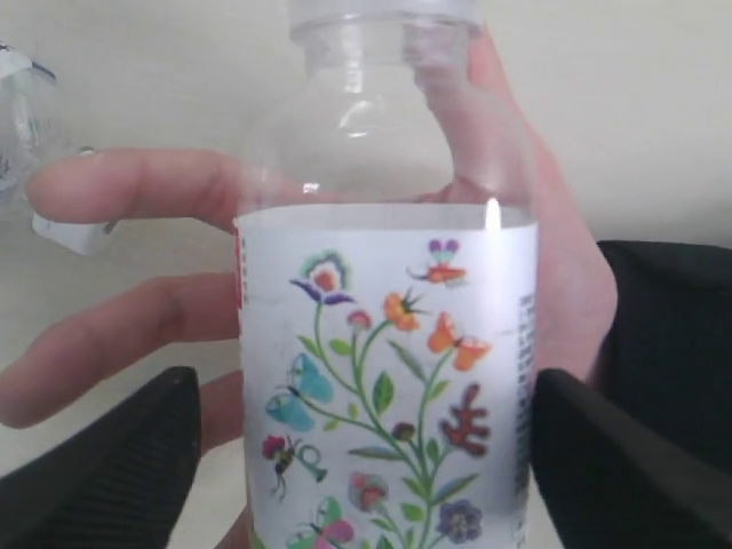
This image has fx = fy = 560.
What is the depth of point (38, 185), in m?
0.110
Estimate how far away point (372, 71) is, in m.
0.101
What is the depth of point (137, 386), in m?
0.213
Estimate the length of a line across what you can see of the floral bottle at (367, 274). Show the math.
Real size ~ 5.3 cm
Endpoints: (239, 274), (535, 274)
Size in pixels = 535 - 239 = 296 px
